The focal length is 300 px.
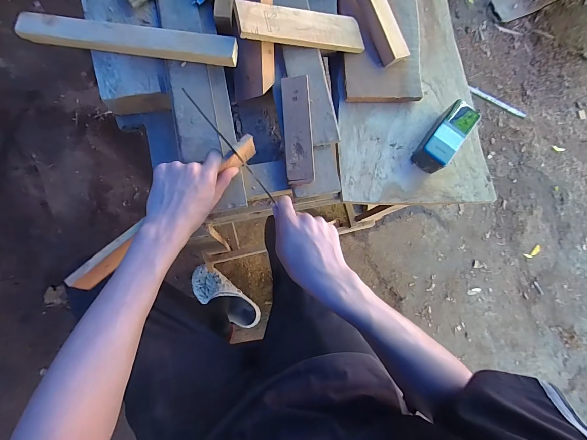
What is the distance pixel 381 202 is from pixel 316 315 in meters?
0.237

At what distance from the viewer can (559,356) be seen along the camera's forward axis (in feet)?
3.903

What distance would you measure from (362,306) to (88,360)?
0.295 metres

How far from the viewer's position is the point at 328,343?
0.494m

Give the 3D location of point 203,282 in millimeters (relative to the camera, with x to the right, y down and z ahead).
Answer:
(-323, 224, 1057)

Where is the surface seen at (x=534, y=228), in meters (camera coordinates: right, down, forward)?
(1.042, 0.038, 1.285)

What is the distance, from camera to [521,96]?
136.2 centimetres

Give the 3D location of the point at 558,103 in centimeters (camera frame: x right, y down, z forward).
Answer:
(122.9, -54.2, 137.7)

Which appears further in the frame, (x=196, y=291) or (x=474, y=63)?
(x=474, y=63)

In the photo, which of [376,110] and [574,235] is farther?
[574,235]

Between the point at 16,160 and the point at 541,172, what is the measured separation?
2.139 metres

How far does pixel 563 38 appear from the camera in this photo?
1421 millimetres

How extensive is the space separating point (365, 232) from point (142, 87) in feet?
3.101

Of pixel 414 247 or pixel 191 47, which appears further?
pixel 414 247

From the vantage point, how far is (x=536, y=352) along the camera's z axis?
3.879 feet

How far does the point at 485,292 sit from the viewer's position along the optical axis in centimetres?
122.1

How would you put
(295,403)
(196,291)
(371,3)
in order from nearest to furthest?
1. (295,403)
2. (371,3)
3. (196,291)

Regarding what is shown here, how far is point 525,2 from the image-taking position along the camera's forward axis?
139.1 cm

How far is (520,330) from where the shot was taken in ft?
3.912

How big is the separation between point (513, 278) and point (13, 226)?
1.930 m

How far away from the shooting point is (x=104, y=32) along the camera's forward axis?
466mm

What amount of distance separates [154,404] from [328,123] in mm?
519

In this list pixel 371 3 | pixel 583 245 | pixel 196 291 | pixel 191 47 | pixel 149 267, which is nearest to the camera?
pixel 149 267
